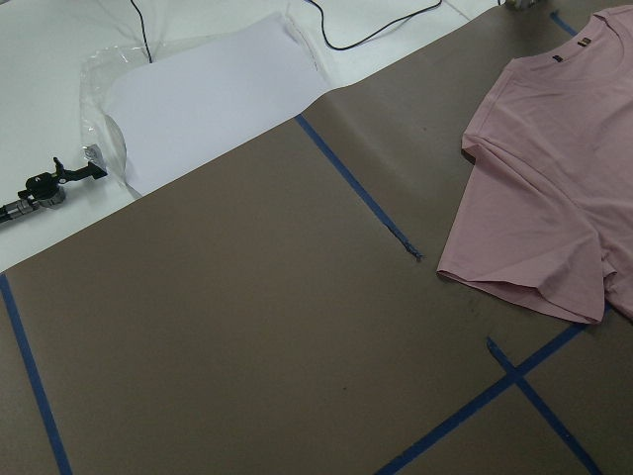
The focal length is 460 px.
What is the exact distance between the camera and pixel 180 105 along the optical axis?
29.56 inches

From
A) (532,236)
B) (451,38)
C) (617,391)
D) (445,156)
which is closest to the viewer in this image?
(617,391)

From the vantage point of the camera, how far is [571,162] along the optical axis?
54.9 cm

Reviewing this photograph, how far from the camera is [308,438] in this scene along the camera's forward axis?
43.1 centimetres

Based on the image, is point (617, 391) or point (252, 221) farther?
point (252, 221)

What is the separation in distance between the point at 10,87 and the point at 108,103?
7.92 inches

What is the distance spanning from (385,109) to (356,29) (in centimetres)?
30.8

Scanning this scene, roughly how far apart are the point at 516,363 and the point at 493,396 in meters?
0.04

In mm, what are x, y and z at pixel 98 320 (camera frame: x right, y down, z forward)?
(-235, 86, 495)

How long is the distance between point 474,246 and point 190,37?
2.126ft

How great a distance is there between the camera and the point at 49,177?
0.67m

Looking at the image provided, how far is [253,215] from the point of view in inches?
21.37

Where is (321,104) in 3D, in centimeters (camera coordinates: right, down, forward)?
(0.7, -18.0, 60.9)

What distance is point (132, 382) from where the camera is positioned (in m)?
0.46

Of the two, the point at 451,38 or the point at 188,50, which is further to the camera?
the point at 188,50

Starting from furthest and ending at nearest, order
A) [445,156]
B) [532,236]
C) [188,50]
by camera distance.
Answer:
[188,50], [445,156], [532,236]

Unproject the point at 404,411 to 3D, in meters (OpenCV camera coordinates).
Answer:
(0.083, 0.162, 0.436)

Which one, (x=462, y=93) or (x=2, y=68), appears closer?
(x=462, y=93)

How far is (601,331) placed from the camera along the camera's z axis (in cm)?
45.9

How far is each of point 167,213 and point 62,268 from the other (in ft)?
0.43

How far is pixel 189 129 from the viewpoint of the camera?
2.388 ft

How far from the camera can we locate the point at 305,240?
0.52 m

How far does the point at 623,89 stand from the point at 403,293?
409 mm
